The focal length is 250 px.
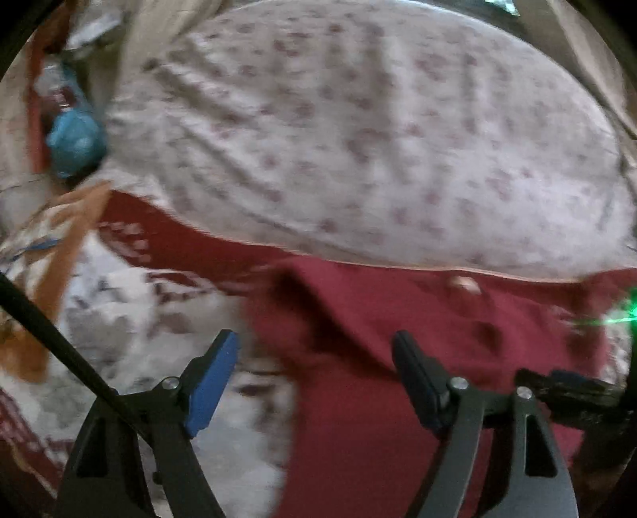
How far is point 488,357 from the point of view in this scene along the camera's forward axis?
212 millimetres

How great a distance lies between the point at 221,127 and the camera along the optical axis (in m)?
0.377

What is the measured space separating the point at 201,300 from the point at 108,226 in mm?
214

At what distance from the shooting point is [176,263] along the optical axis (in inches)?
13.66

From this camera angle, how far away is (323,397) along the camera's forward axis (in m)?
0.181

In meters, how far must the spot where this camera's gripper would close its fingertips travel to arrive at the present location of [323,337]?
0.096

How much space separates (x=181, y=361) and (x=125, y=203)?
0.317m

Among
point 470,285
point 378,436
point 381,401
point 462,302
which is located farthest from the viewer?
point 470,285

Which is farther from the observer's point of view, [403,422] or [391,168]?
[391,168]

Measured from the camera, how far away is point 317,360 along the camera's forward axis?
0.205 meters

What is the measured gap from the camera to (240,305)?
0.277 m

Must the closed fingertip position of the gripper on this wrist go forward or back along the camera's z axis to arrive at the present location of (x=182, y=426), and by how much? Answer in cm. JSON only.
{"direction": "back", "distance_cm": 7.8}

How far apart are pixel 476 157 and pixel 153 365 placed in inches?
21.56

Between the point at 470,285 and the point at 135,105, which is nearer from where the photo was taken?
the point at 470,285

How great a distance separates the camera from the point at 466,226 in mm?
335

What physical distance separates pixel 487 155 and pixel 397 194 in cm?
19.3

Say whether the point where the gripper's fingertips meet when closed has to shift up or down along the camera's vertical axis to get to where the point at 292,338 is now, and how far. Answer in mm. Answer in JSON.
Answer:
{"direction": "down", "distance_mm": 33}

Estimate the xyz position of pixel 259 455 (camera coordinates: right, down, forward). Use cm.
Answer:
(-4.4, 15.0, 14.8)

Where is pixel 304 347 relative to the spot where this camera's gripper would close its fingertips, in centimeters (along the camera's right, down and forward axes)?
(-1.0, 3.9, 8.6)

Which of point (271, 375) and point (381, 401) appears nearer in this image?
point (381, 401)

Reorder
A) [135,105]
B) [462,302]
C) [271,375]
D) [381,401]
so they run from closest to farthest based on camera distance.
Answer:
1. [381,401]
2. [271,375]
3. [462,302]
4. [135,105]

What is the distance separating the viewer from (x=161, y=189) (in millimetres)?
399

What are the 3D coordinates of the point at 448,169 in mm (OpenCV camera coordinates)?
(210, -154, 324)

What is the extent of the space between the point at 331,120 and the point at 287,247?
0.222m

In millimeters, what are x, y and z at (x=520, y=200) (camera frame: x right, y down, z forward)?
(369, -120, 312)

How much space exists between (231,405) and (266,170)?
1.093 ft

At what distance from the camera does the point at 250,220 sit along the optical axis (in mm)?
389
